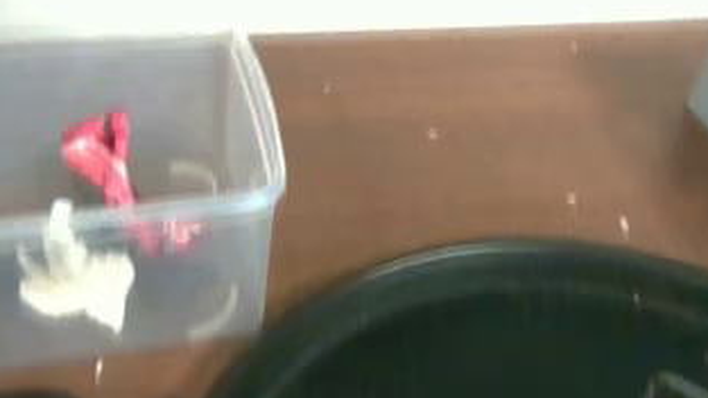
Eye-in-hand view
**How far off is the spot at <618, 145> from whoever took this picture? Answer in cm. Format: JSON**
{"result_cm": 53.3}

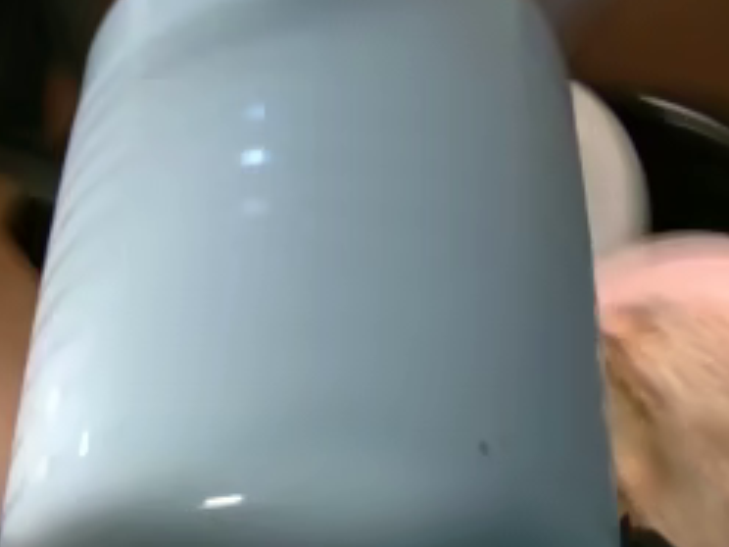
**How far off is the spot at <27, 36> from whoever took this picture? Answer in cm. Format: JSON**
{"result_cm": 21.1}

